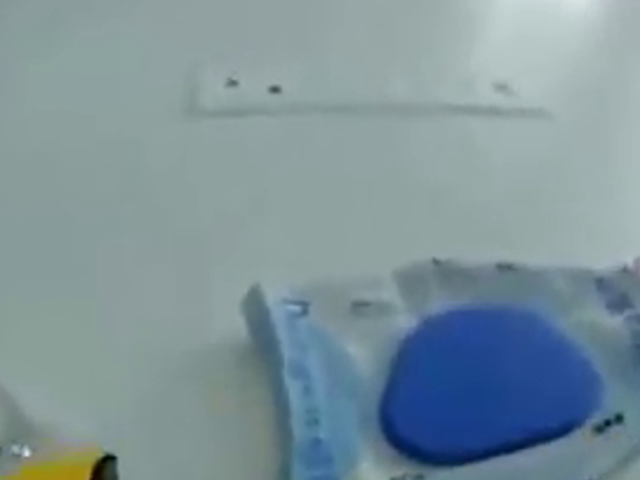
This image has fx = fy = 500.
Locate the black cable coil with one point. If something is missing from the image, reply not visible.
not visible
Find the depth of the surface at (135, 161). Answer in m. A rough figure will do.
0.31 m
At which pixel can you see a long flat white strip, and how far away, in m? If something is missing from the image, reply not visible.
(370, 92), 0.38 m
